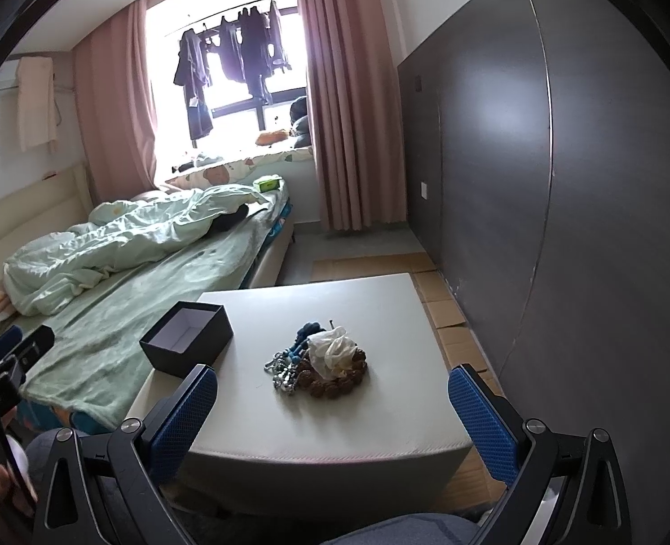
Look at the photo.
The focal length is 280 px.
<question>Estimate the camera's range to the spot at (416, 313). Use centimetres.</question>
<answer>41.4 centimetres</answer>
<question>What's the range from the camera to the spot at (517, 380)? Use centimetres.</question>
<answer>62.1 centimetres</answer>
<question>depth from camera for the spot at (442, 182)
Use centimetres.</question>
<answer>116.3 centimetres</answer>
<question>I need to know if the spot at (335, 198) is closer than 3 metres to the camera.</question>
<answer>yes</answer>
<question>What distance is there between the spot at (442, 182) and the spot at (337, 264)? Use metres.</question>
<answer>0.731 metres</answer>
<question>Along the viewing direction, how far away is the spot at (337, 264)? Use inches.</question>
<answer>61.8 inches</answer>
